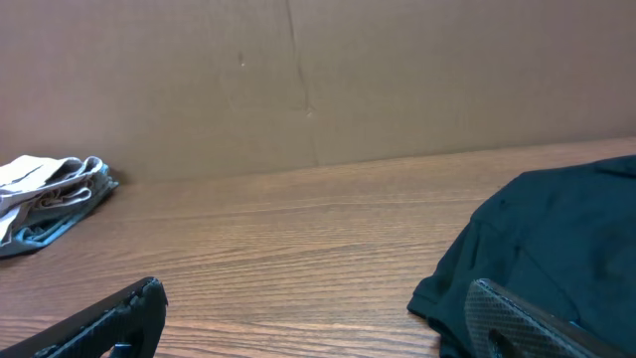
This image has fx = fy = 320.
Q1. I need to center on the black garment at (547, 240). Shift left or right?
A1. Right.

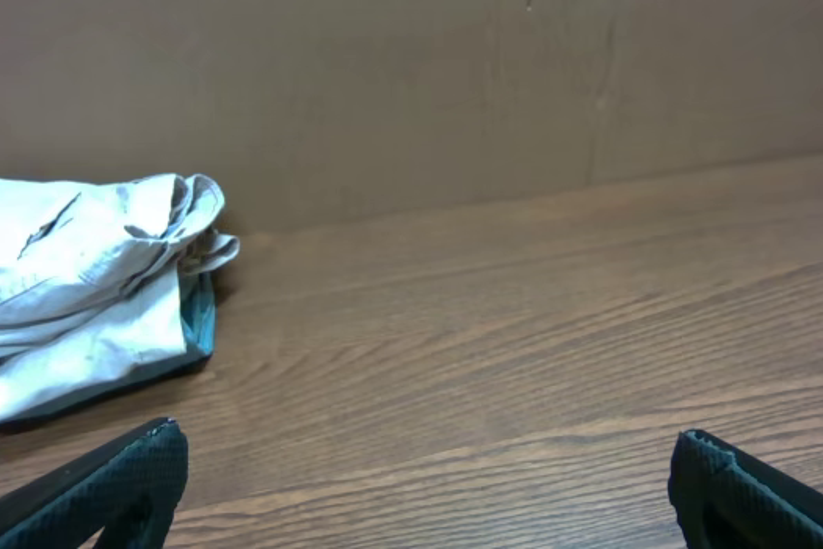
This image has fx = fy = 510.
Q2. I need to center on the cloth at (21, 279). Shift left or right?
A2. Left.

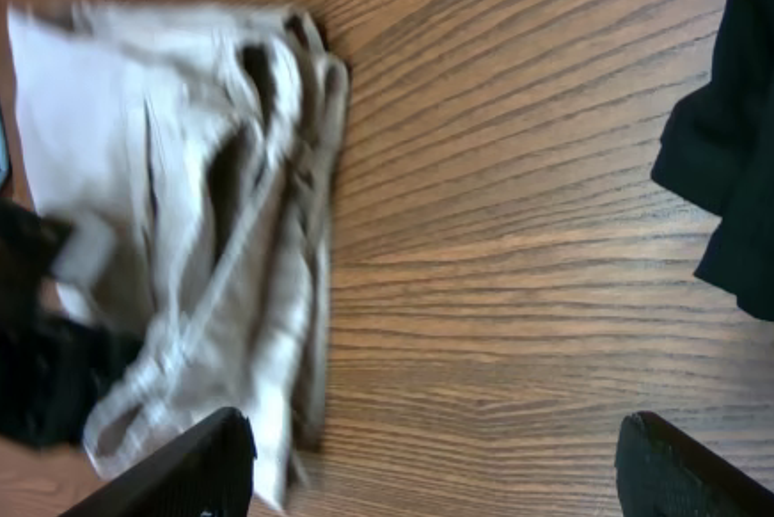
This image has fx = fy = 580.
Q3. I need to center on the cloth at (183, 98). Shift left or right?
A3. Left.

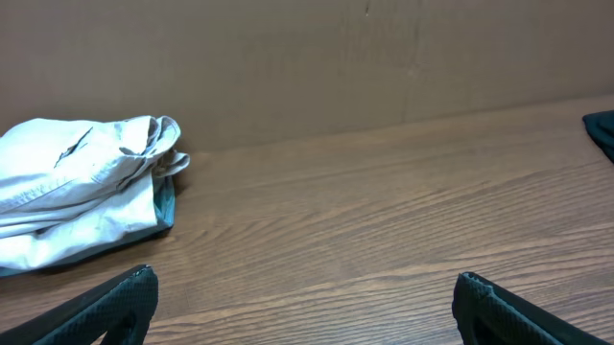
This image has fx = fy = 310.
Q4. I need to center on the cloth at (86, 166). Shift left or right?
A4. Left.

